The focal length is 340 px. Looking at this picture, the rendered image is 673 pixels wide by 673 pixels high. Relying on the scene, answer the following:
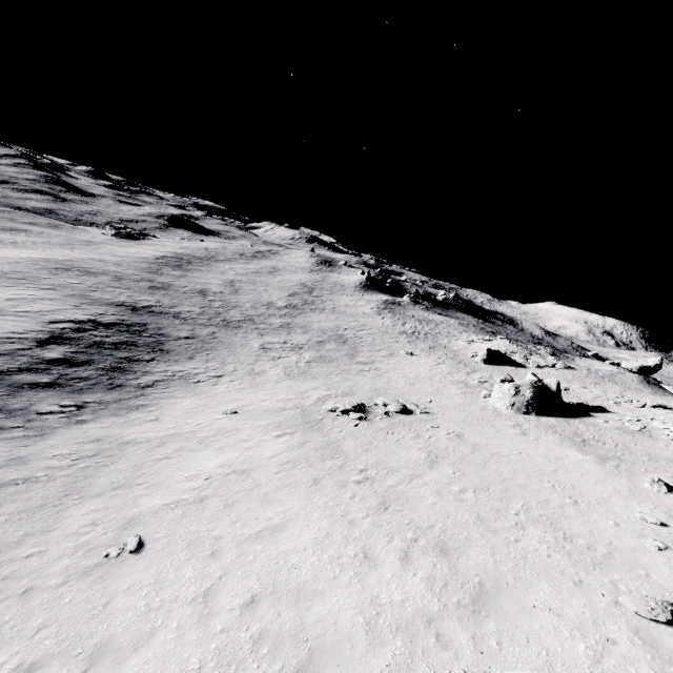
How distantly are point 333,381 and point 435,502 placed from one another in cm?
1866

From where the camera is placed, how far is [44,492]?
37.9 ft

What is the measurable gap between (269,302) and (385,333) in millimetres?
22856

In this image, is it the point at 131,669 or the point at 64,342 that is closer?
the point at 131,669

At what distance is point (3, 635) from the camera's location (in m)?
7.00

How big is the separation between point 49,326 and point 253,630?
97.6 feet

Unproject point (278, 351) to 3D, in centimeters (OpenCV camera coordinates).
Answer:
(-682, 178, 3931)

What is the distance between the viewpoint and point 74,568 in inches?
344

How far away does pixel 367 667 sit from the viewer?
6.56 metres

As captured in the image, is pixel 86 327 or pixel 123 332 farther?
pixel 123 332

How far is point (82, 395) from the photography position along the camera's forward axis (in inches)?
761

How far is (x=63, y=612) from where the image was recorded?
298 inches

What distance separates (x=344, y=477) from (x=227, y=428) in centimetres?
791

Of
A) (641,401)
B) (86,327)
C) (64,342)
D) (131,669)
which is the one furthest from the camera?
(641,401)

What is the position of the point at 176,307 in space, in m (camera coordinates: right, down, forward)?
(-21.77, -3.93, 45.69)

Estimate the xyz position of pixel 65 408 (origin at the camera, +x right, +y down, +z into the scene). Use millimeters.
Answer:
(-14145, 3763, 17578)

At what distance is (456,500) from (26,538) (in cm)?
1345

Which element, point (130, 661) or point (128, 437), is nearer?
point (130, 661)

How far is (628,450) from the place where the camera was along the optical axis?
1702 cm

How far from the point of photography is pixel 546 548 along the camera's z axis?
9859 millimetres

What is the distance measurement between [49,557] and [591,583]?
14220mm

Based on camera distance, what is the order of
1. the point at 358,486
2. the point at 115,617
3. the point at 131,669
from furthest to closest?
the point at 358,486
the point at 115,617
the point at 131,669

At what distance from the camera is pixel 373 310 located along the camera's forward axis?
240ft
